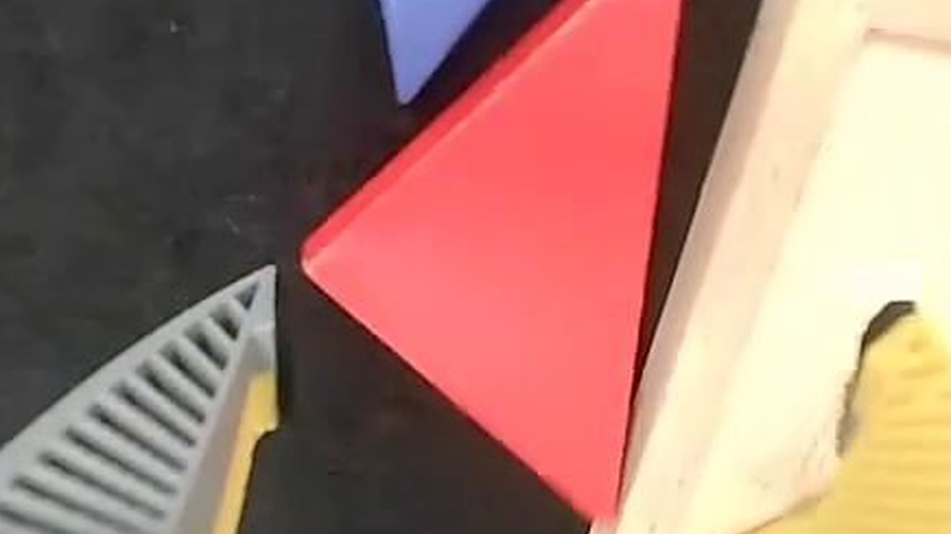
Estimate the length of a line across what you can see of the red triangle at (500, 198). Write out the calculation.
Physical span ≈ 3.9 cm
Endpoints: (370, 181), (652, 218)
Span in pixels = sqrt((652 - 370)^2 + (218 - 181)^2) = 284 px
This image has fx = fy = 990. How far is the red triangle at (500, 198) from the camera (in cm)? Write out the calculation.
Depth = focal length * physical span / span in pixels = 990 * 3.9 / 284 = 13.6 cm
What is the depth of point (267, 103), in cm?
13.9
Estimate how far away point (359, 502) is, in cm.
16.6
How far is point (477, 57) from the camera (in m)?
0.14
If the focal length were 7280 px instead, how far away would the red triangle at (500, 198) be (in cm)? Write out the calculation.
Depth = focal length * physical span / span in pixels = 7280 * 3.9 / 284 = 100.0 cm
